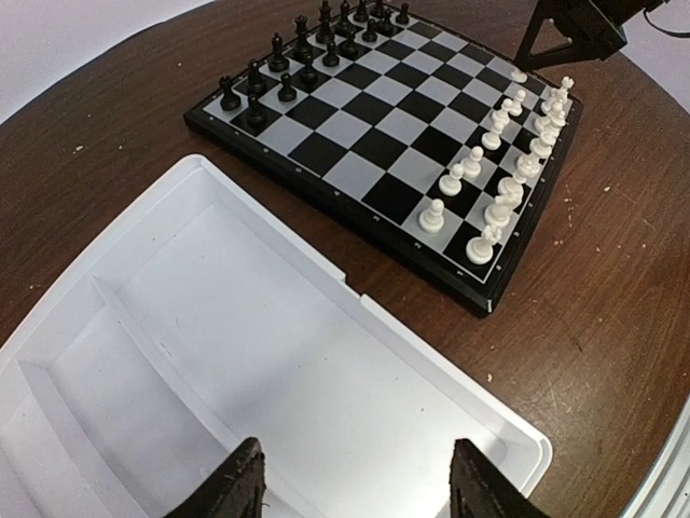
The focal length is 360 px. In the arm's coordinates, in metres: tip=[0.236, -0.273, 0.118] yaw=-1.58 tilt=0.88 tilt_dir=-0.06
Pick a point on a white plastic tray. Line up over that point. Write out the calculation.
White plastic tray: at (199, 331)
Spot straight below the gripper: (346, 446)
Offset right in the image ≈ -0.091 m
Offset up in the image ≈ 0.063 m
Image right, in the arm's axes = (cos(yaw), sin(yaw)) = (cos(-1.58), sin(-1.58)) = (-0.009, -1.000)
Image up, in the arm's axes = (-sin(yaw), cos(yaw)) = (1.000, -0.009)
Move = offset right × image right + offset up × image up = -0.091 × (-0.009, -1.000) + 0.063 × (1.000, -0.009) = (0.064, 0.090) m
Goal = tip + move = (0.236, -0.273) + (0.064, 0.090) = (0.300, -0.183) m
Distance to move = √(0.064² + 0.090²) = 0.110 m
Lined up to begin with (within 0.02 m)? 0.110 ≥ 0.02, so no
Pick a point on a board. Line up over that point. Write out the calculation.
Board: at (364, 142)
Spot straight below the gripper: (346, 446)
Offset right in the image ≈ 0.010 m
Offset up in the image ≈ 0.202 m
Image right, in the arm's axes = (cos(yaw), sin(yaw)) = (cos(-1.58), sin(-1.58)) = (-0.009, -1.000)
Image up, in the arm's axes = (-sin(yaw), cos(yaw)) = (1.000, -0.009)
Move = offset right × image right + offset up × image up = 0.010 × (-0.009, -1.000) + 0.202 × (1.000, -0.009) = (0.202, -0.012) m
Goal = tip + move = (0.236, -0.273) + (0.202, -0.012) = (0.438, -0.285) m
Distance to move = √(0.202² + (-0.012)²) = 0.202 m
Lined up to begin with (within 0.02 m)? 0.202 ≥ 0.02, so no
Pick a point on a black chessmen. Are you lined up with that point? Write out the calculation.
Black chessmen: at (278, 64)
Spot straight below the gripper: (346, 446)
Offset right in the image ≈ -0.066 m
Offset up in the image ≈ 0.293 m
Image right, in the arm's axes = (cos(yaw), sin(yaw)) = (cos(-1.58), sin(-1.58)) = (-0.009, -1.000)
Image up, in the arm's axes = (-sin(yaw), cos(yaw)) = (1.000, -0.009)
Move = offset right × image right + offset up × image up = -0.066 × (-0.009, -1.000) + 0.293 × (1.000, -0.009) = (0.294, 0.063) m
Goal = tip + move = (0.236, -0.273) + (0.294, 0.063) = (0.530, -0.210) m
Distance to move = √(0.294² + 0.063²) = 0.301 m
Lined up (within 0.02 m)? 0.301 ≥ 0.02, so no
